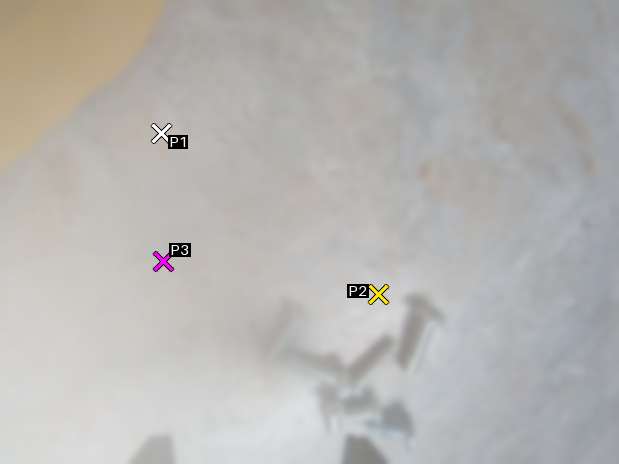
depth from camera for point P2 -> Roughly 118 mm.
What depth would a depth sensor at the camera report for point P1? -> It's 98 mm away.
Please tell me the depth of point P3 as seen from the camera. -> About 103 mm from the camera.
